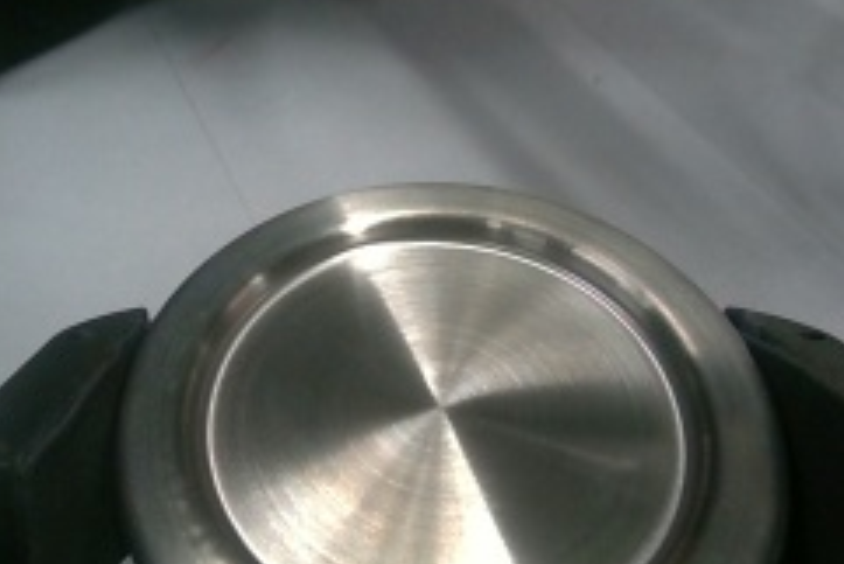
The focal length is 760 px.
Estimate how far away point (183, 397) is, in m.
0.08
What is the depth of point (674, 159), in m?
0.15
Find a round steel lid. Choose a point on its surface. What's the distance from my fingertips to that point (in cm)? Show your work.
Where the fingertips would meet: at (422, 369), depth ≈ 11.2 cm
Round steel lid: at (450, 457), depth ≈ 7.5 cm
Forward = object depth − fingertip depth = 7.5 − 11.2 = -3.7 cm
Right of the fingertips ≈ 0.0 cm
Down from the fingertips ≈ 0.6 cm
Distance = √(forward² + right² + down²) = √((-3.7)² + 0.0² + 0.6²) = 3.7 cm
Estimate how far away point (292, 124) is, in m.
0.17
